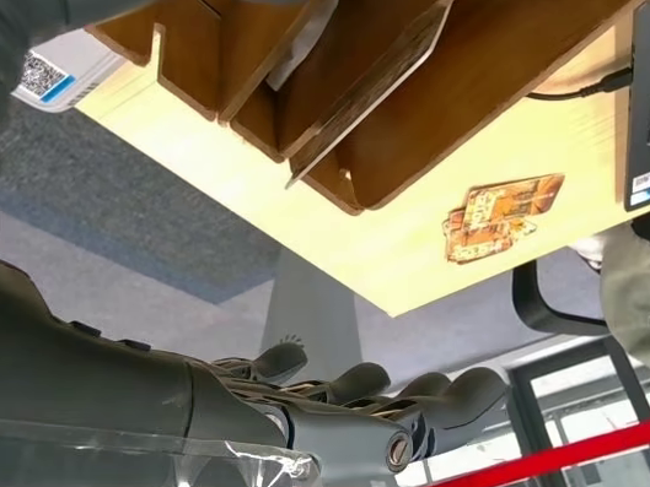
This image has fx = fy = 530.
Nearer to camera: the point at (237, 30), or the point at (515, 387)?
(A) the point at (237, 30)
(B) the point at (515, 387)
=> (A)
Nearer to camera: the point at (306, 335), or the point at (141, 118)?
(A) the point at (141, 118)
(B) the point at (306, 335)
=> (A)
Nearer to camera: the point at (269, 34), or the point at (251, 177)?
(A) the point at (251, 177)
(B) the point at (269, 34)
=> (B)
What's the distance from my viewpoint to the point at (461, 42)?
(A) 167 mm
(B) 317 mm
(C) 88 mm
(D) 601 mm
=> (A)
